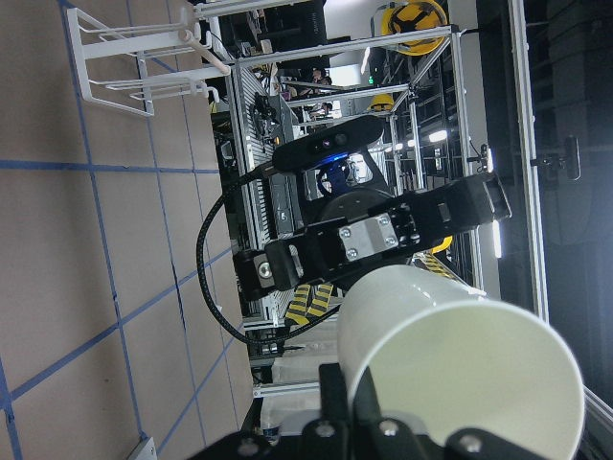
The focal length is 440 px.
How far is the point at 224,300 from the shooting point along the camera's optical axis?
1.260 meters

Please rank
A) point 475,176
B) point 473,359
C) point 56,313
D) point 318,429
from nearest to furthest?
1. point 318,429
2. point 473,359
3. point 475,176
4. point 56,313

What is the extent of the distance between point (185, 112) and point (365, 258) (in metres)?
0.989

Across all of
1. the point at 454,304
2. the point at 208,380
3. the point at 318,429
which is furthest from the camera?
the point at 208,380

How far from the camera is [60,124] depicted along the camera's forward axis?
60.1cm

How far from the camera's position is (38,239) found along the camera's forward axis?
53.1 cm

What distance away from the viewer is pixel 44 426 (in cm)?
50.1

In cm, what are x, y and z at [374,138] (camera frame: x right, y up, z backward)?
(4.8, 6.8, -32.5)

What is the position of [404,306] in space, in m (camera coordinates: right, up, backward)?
(0.032, -0.025, -0.148)

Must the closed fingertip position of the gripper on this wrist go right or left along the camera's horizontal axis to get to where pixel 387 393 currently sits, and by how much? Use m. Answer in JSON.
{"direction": "right", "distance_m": 0.024}

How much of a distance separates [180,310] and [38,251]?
43.5cm

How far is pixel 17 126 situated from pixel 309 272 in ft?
1.492

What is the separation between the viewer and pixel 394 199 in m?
0.264

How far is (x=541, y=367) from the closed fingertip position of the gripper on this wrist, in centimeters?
7.2

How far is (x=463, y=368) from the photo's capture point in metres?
0.197

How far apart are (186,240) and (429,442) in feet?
3.140

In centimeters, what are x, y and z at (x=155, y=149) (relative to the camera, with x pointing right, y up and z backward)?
(-31.5, 16.8, -91.2)

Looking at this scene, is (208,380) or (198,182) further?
(198,182)

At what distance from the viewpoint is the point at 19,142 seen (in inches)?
20.35

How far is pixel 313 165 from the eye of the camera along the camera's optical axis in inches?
12.64

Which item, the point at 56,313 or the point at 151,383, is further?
the point at 151,383

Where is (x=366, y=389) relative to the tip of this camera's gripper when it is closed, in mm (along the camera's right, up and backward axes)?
(5, 9, 23)

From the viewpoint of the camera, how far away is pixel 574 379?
0.148 meters

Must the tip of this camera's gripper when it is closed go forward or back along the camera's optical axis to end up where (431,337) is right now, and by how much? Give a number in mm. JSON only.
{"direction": "forward", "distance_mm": 48}

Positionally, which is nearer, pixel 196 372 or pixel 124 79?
pixel 124 79

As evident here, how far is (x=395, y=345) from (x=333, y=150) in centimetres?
15.7

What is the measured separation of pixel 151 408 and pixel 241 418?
59.7 centimetres
